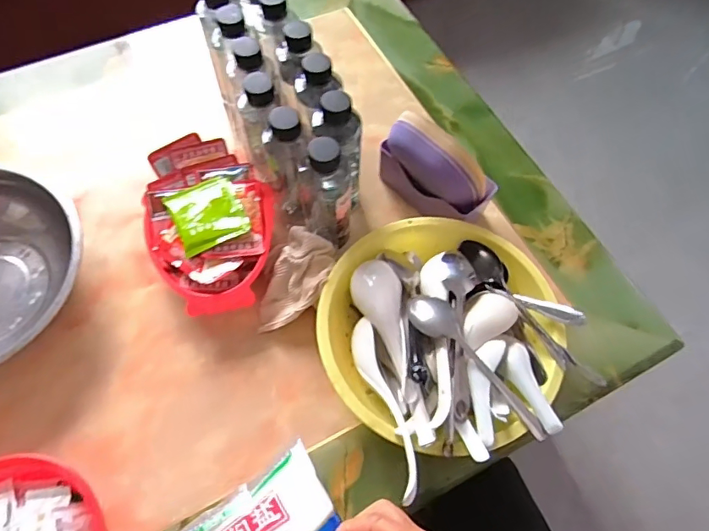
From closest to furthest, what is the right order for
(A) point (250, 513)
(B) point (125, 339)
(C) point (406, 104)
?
(A) point (250, 513) → (B) point (125, 339) → (C) point (406, 104)

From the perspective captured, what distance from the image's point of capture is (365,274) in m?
0.547

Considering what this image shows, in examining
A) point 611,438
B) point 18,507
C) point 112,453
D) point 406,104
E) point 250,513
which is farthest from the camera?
point 611,438

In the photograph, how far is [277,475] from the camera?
400 mm

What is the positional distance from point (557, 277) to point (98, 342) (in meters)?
0.544

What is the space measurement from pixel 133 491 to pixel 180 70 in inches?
22.68

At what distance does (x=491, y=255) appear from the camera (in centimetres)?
57.2

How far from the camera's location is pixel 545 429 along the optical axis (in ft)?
1.573

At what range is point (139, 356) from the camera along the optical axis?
565 millimetres

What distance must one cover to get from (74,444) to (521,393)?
45.6cm

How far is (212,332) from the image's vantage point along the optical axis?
578 millimetres

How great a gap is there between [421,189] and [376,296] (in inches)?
6.38

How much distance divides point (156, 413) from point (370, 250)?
0.947ft

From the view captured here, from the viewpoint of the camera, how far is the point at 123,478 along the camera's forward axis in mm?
507

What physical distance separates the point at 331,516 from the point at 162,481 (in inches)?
8.57

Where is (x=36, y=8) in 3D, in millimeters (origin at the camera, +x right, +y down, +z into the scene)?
(-753, -610, 1197)

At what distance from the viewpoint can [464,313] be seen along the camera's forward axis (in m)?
0.522

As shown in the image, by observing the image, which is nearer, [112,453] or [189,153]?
[112,453]

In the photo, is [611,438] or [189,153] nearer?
[189,153]

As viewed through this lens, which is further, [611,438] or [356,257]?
[611,438]

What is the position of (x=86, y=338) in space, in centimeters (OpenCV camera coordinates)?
(-30.3, 8.3, 57.1)

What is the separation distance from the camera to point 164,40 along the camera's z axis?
0.746m

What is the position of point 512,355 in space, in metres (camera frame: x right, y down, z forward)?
(0.160, 0.091, 0.512)
